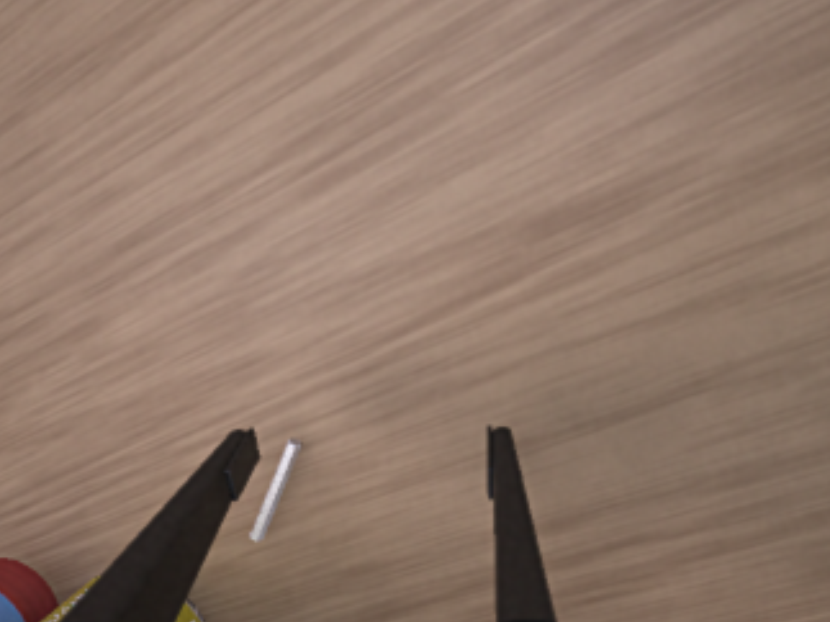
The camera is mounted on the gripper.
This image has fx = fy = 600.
**Is the driver bit on the left or right of the gripper as seen in the photo?**
Left

**So is the spot at pixel (268, 407) left of the fingers, or right of them?**
Left

**How far forward must the end effector still travel before its fingertips draw level with the driver bit?**
2 centimeters

**How far is the driver bit from the tool's pointing line, up or down, in the wrist camera image?**
4 centimeters down

